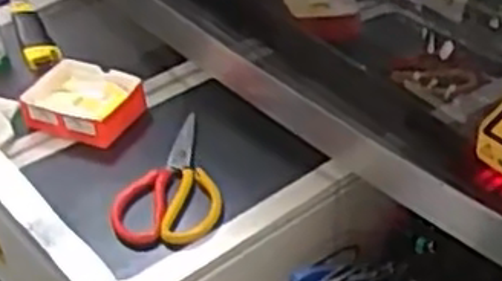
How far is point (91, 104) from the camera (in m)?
0.969
